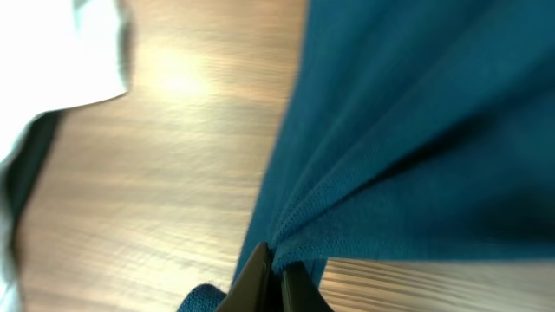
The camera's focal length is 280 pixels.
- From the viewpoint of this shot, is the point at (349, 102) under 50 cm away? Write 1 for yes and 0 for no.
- 1
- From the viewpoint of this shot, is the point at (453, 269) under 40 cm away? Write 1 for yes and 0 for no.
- 1
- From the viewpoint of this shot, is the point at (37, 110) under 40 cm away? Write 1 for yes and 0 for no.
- 1
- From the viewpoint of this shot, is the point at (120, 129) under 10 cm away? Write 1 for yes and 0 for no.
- 0
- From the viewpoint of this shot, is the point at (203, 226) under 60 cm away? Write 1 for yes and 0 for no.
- 1
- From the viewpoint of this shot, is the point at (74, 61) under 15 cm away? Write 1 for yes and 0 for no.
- 0
